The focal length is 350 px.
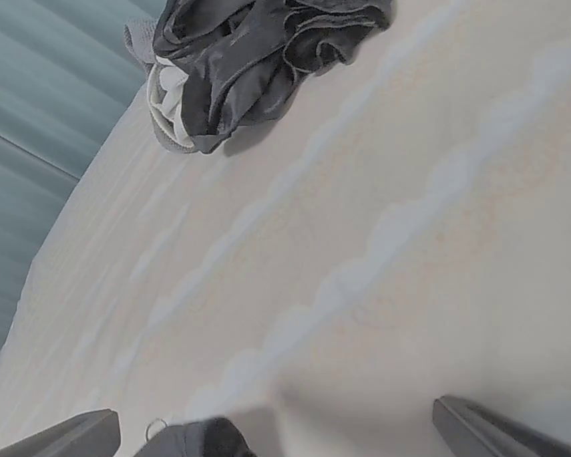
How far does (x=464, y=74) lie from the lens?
0.414ft

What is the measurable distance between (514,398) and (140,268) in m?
0.266

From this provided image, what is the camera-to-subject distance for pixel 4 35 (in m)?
0.998

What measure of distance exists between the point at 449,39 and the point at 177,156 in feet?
0.873

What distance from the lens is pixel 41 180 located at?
139.5 centimetres

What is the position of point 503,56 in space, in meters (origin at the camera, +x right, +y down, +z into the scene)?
(0.085, -0.067, 0.115)

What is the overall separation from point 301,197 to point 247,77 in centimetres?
9.6

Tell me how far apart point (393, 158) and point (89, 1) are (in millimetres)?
1455

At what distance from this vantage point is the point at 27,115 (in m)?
1.214

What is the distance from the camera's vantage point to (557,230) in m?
0.080

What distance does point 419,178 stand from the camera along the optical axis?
4.75 inches

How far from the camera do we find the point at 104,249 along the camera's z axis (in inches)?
15.37

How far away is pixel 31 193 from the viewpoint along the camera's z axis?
141.5cm

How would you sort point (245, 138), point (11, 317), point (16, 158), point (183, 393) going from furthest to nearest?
point (11, 317), point (16, 158), point (245, 138), point (183, 393)

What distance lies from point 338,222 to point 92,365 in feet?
0.823

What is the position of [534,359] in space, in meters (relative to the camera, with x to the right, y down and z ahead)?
(0.061, 0.031, 0.071)

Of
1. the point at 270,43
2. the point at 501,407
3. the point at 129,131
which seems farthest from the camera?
the point at 129,131

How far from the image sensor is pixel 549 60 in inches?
3.93

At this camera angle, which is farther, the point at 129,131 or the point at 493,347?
the point at 129,131

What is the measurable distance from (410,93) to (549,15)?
6.8 cm

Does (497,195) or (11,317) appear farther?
(11,317)

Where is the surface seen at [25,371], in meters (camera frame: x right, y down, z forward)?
(-0.455, 0.249, 0.485)
